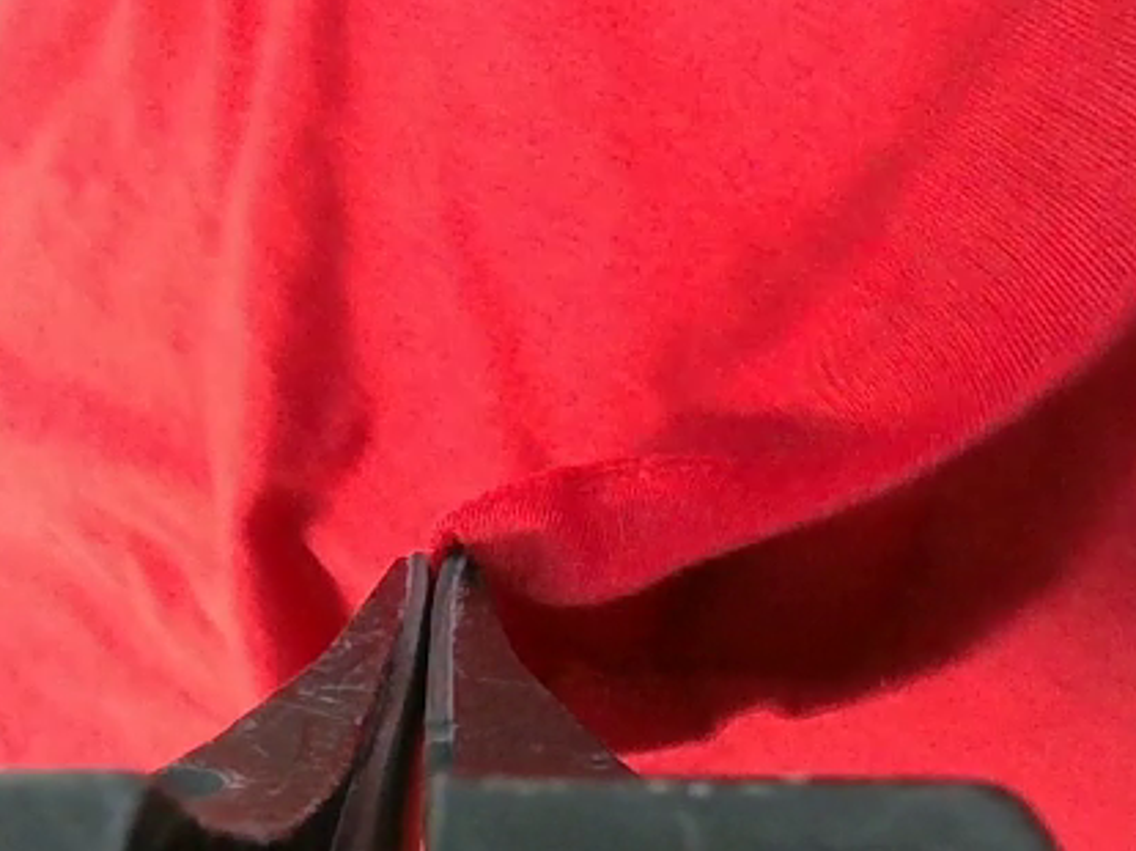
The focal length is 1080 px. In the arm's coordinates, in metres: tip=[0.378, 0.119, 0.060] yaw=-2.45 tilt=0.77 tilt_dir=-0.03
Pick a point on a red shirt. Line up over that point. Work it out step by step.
Red shirt: pixel (670, 212)
Going straight down, the gripper lands at: (599, 477)
Offset right in the image: about 0.011 m
Offset up in the image: about 0.046 m
Image right, in the arm's axes = (cos(yaw), sin(yaw)) = (cos(-2.45), sin(-2.45)) = (-0.770, -0.638)
Image up, in the arm's axes = (-sin(yaw), cos(yaw)) = (0.638, -0.770)
Move = offset right * image right + offset up * image up = 0.011 * (-0.770, -0.638) + 0.046 * (0.638, -0.770) = (0.021, -0.042) m
Target = tip + move = (0.378, 0.119) + (0.021, -0.042) = (0.399, 0.077) m
Distance to move = sqrt(0.021^2 + (-0.042)^2) = 0.047 m
Lined up already (within 0.02 m)? 0.047 >= 0.02, so no
